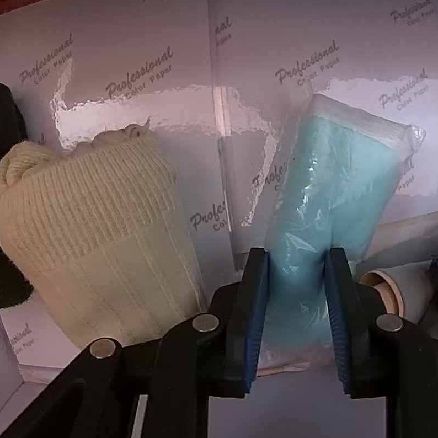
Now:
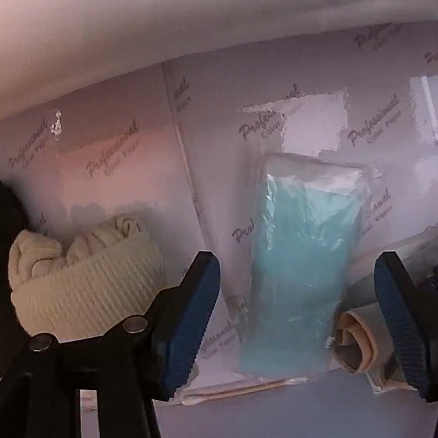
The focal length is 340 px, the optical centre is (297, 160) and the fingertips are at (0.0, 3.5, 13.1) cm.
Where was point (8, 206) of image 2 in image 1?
[11, 113]
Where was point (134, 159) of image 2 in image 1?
[160, 86]
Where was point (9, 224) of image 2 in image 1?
[7, 134]
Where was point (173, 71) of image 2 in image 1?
[217, 8]
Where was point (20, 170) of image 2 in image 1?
[30, 86]
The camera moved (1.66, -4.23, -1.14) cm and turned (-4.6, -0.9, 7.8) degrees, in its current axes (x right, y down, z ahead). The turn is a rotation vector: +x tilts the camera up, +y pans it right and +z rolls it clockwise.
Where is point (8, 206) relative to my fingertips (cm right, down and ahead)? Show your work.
In image 1: (11, 113)
Lens distortion: too large to triangulate
Depth by eye: about 15.9 cm
Right of the camera: about -18.7 cm
Down from the camera: about 3.0 cm
Offset = (right, down, depth) - fingertips = (-18.7, 3.0, 15.9) - (0.0, 3.5, 13.1) = (-18.7, -0.5, 2.8) cm
Between the fingers? no
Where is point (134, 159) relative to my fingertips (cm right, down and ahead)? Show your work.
In image 1: (160, 86)
Lens distortion: noticeable, but triangulation still works here
With the camera's turn undone = (160, 86) rotated by (4.6, 0.9, -7.8) degrees = (153, 77)
Disparity in y = 77 - 159 = -82 px
Pixels from centre = 77 - 160 = -83 px
Depth = (focal length * move down - pixels from centre * move ahead) / disparity = (340 * (-4.23) - (-83) * (-1.14)) / (-82) = (-1438.2 - 94.62) / (-82) = -1532.82 / (-82) = 18.7 cm
Right of the camera: about -9.8 cm
Down from the camera: about -0.1 cm
Offset = (right, down, depth) - fingertips = (-9.8, -0.1, 18.7) - (0.0, 3.5, 13.1) = (-9.8, -3.6, 5.6) cm
Between the fingers? no
